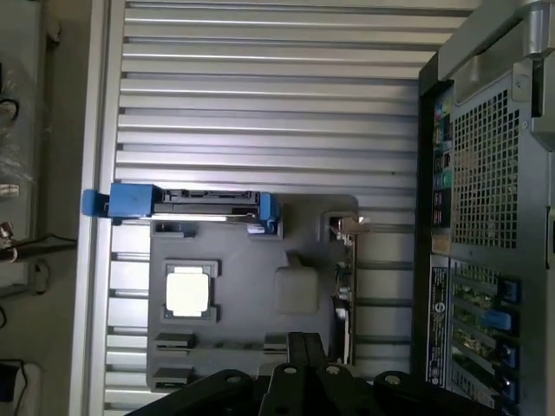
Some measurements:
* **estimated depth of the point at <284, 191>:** 365 millimetres
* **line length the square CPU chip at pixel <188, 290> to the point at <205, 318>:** 33 millimetres
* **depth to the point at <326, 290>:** 353 millimetres
